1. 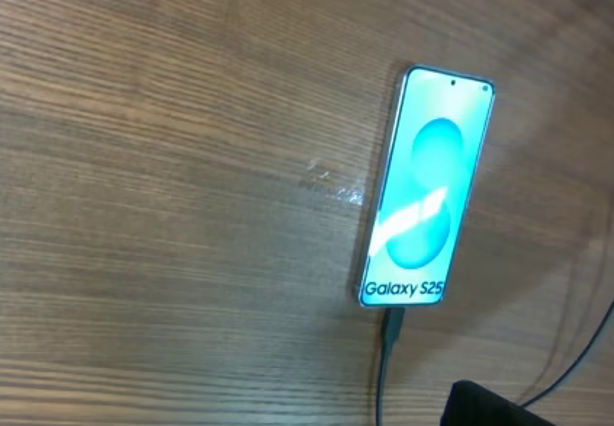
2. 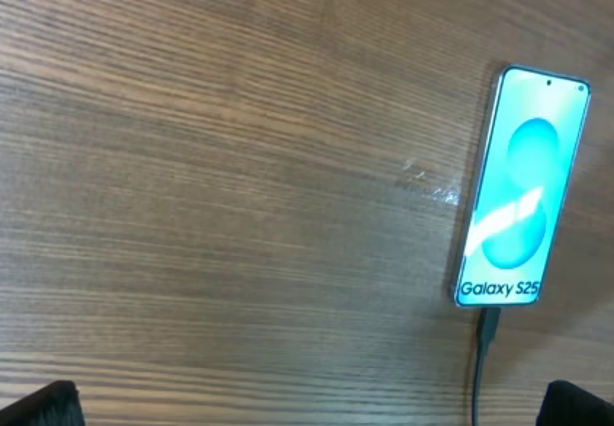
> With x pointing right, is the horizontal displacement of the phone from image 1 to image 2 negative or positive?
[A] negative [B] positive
B
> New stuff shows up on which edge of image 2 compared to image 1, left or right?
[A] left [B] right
A
